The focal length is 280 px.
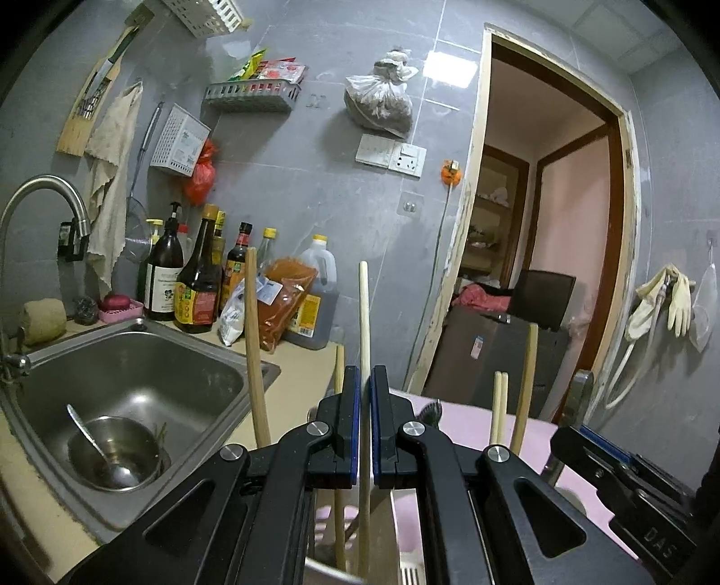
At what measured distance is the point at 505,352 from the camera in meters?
1.071

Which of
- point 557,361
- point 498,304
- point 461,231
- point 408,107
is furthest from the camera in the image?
point 498,304

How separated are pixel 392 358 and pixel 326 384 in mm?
285

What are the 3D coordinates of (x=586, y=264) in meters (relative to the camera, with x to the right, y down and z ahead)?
(1.143, -0.201, 1.050)

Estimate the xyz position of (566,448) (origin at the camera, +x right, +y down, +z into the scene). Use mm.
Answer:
(111, 78, 103)

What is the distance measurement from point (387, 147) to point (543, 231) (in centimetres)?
149.1

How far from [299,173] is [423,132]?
0.350 meters

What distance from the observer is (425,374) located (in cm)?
73.3

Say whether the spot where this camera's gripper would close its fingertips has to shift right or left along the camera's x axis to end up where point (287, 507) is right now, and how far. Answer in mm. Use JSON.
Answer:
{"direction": "left", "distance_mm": 17}

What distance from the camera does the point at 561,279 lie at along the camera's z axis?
45.17 inches

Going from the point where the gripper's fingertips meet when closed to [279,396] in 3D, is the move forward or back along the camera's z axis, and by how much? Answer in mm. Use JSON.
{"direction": "forward", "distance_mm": 257}

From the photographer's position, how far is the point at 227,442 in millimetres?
255

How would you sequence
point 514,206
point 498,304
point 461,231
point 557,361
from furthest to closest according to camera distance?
point 514,206, point 498,304, point 557,361, point 461,231

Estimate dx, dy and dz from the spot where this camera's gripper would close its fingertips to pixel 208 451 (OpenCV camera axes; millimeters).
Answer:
(-159, 119, 95)

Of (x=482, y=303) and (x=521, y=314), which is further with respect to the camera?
(x=482, y=303)

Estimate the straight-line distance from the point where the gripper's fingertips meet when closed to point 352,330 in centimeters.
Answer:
57.5

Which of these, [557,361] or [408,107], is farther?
[557,361]

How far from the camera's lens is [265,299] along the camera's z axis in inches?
21.82

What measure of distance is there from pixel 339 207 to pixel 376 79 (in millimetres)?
362

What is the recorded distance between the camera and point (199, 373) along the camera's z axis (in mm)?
443

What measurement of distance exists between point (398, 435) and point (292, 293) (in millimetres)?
521

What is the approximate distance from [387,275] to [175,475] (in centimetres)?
60.6

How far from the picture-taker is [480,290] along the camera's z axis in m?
1.754

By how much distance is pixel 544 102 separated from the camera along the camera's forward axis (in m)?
1.178

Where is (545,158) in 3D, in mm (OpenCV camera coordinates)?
(1366, -1085, 1508)

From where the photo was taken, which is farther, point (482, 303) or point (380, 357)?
point (482, 303)

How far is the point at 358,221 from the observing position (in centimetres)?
66.4
